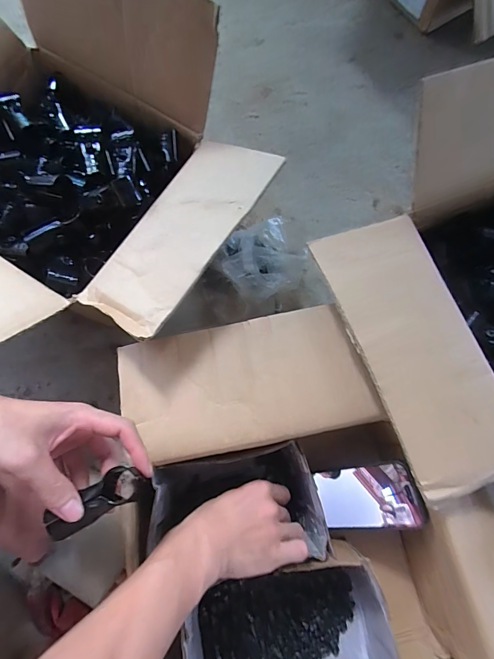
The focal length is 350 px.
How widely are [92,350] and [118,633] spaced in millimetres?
386

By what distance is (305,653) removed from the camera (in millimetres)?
417

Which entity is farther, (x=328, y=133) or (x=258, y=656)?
(x=328, y=133)

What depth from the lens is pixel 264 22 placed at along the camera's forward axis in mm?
685

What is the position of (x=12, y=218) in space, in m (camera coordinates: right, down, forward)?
(-0.329, -0.156, 0.492)

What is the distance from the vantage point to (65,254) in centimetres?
46.4

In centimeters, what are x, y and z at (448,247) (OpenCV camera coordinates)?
(28.6, -11.6, 49.6)

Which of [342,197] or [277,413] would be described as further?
[342,197]

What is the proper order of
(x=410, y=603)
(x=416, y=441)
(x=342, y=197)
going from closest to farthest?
(x=416, y=441), (x=410, y=603), (x=342, y=197)

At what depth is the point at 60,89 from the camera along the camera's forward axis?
0.564m

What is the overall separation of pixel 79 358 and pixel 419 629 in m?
0.594

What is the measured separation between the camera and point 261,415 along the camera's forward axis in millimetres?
376

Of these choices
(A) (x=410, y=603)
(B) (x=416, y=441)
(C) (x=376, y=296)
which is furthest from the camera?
(A) (x=410, y=603)

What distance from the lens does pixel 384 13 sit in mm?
663

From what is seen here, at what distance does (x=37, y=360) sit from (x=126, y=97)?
0.417 meters

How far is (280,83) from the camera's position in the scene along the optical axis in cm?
64.9

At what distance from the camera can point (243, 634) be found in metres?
0.431

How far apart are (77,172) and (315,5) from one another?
582 millimetres

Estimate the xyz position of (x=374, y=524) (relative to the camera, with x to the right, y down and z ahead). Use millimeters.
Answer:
(148, 227, 407)

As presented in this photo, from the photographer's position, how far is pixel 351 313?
1.235ft

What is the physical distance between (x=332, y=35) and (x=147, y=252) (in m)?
0.596

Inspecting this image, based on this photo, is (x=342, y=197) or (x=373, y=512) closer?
(x=373, y=512)

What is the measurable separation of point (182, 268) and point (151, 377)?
0.422 feet
